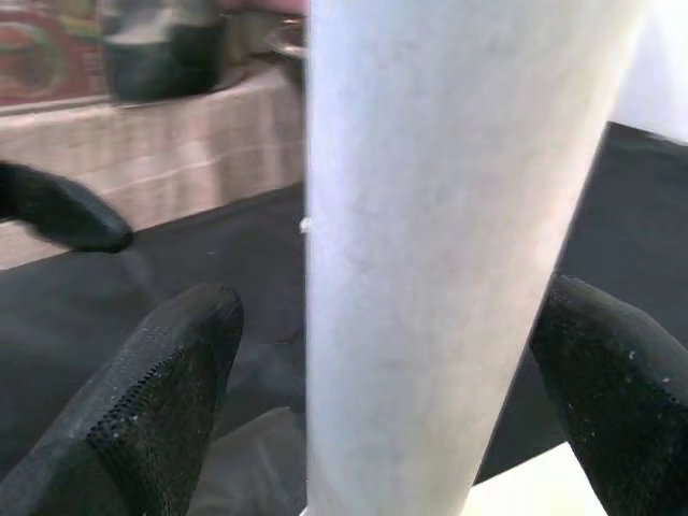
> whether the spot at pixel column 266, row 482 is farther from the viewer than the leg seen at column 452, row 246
Yep
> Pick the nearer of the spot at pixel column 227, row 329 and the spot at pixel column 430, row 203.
The spot at pixel column 430, row 203
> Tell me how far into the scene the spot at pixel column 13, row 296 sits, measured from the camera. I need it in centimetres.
Approx. 31.8 cm
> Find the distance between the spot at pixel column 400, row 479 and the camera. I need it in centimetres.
Approx. 7.0 cm
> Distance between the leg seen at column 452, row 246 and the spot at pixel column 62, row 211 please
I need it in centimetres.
Approx. 19.0 cm
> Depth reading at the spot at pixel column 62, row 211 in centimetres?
Approx. 18.3 cm
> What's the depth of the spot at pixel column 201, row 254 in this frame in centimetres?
Approx. 37.2 cm
